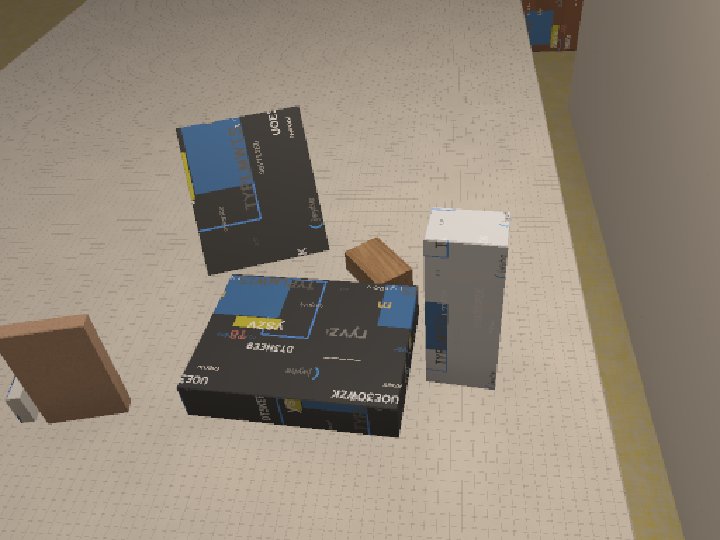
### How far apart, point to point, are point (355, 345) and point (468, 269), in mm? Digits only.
135

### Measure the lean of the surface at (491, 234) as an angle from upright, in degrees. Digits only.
90

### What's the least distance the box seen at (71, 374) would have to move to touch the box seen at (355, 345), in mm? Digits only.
55

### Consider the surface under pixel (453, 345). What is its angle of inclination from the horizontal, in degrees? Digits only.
90

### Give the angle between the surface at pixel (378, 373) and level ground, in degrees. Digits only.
0

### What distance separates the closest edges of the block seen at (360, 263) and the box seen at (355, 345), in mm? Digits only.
12

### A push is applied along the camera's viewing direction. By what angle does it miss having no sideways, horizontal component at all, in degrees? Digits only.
49

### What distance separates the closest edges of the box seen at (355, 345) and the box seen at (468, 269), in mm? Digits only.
16

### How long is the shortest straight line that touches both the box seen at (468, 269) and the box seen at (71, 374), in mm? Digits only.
263

